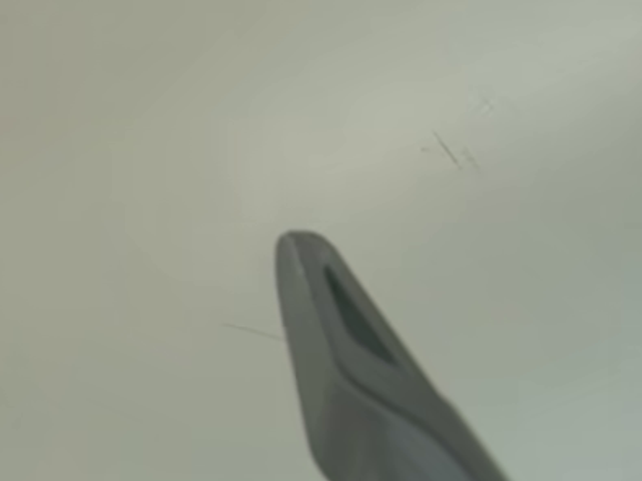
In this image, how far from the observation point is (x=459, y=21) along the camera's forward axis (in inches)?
24.75

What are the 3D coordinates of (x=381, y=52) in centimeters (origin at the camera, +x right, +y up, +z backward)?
(3.9, 13.8, -61.0)

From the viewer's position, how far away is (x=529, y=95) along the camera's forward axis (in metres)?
0.594

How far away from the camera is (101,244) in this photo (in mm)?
513

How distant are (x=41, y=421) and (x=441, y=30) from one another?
1.310 ft

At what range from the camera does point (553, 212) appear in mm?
546

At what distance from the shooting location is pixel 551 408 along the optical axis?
481 millimetres

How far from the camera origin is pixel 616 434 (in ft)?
1.563

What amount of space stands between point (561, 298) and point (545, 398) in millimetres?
64

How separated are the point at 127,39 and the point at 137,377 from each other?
0.285 meters

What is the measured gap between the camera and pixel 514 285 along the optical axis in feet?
1.701

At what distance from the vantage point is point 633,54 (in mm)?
615

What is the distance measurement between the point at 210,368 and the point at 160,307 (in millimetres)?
52

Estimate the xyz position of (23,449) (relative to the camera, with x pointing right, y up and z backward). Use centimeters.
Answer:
(-17.2, -12.3, -43.9)

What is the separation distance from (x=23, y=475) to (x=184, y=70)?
32.0 cm

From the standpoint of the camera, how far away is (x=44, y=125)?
564 millimetres

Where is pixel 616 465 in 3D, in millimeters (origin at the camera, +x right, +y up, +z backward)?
(147, -116, -468)
